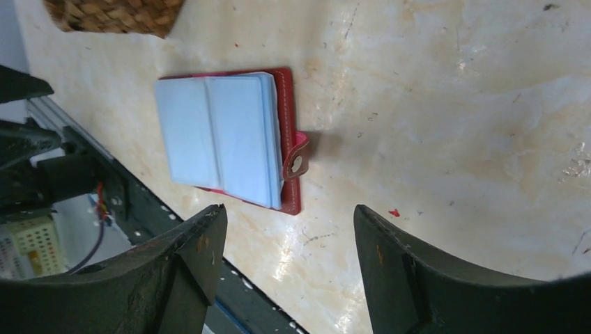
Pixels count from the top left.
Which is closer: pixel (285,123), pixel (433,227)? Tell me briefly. Of the two, pixel (285,123) and pixel (433,227), the one nearest the camera is pixel (433,227).
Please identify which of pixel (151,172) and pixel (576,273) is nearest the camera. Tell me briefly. Of pixel (151,172) and pixel (576,273), the camera is closer to pixel (576,273).
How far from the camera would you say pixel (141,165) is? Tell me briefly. Pixel (141,165) appears at a camera distance of 0.365 metres.
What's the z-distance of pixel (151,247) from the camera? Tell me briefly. The distance from the camera to pixel (151,247) is 0.091 metres.
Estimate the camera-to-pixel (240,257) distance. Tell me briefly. The camera is separated from pixel (240,257) by 0.290 metres.
